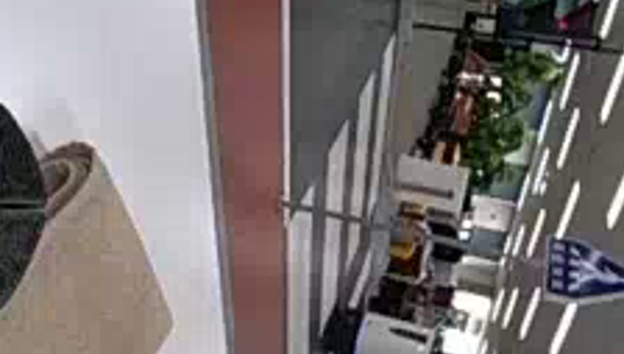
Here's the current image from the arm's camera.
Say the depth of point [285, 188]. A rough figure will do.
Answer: 13 feet
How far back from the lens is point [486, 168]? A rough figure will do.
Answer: 36 feet
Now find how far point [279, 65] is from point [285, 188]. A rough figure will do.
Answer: 3 feet
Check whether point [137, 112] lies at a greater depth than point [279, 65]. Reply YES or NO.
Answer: NO
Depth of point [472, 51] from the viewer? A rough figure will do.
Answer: 43 feet
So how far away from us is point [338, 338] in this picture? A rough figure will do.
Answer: 23 feet
